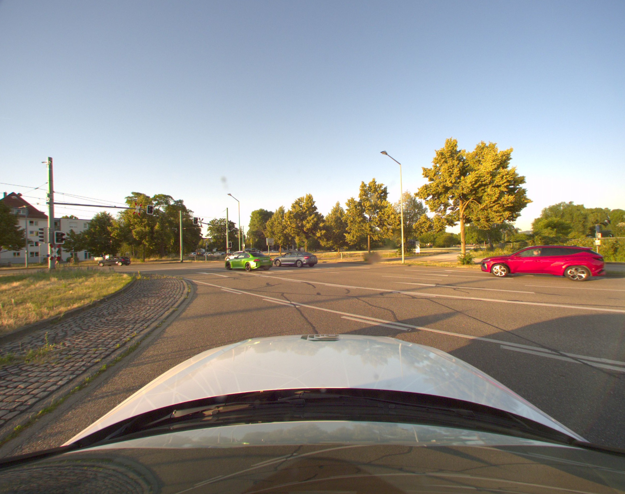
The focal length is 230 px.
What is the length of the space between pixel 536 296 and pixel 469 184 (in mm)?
11059

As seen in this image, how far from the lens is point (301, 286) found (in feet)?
31.6

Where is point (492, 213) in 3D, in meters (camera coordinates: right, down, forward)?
(12.69, -2.27, 16.85)

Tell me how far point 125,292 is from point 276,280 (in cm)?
585

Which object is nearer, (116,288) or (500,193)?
(116,288)

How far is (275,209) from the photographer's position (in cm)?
4532

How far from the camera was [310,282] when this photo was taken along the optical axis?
1095 centimetres

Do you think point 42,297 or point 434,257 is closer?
point 42,297

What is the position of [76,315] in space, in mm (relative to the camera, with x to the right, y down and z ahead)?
(-5415, 1558, 5262)

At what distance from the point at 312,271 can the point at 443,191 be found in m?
13.1

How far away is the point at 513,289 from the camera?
8451 millimetres

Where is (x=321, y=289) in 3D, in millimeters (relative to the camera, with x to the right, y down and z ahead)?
(185, 1649, 8896)

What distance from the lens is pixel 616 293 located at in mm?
7554

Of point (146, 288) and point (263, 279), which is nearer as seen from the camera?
point (146, 288)

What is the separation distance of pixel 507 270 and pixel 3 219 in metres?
60.0

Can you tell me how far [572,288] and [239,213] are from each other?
36.9m

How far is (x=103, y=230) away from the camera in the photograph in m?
45.9

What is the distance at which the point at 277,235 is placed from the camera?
45766 mm

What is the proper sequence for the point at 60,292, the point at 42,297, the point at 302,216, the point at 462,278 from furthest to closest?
the point at 302,216
the point at 462,278
the point at 60,292
the point at 42,297

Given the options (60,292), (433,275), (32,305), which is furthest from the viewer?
(433,275)

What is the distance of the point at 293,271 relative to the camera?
16.6 metres

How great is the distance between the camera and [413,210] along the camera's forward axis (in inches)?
1290

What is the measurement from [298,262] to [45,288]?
1472cm
